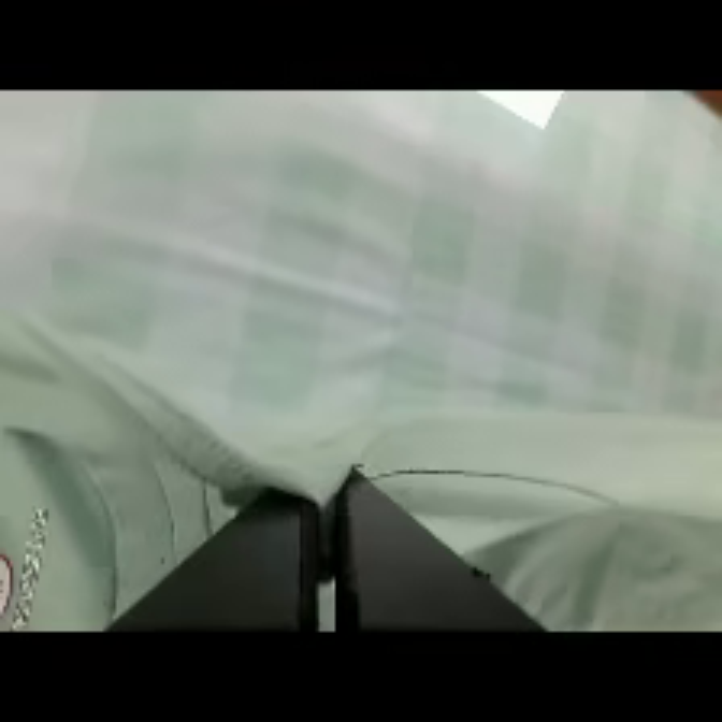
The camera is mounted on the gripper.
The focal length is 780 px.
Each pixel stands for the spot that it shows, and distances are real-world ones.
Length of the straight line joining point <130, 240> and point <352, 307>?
approx 0.107m
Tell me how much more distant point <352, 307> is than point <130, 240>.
Just about 0.062m.
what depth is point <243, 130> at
0.313m from the camera.
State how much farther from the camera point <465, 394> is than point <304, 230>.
Point <465, 394> is 0.063m farther back.
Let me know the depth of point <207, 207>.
0.307m, roughly.
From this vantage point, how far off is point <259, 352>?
Roughly 0.326m from the viewpoint.
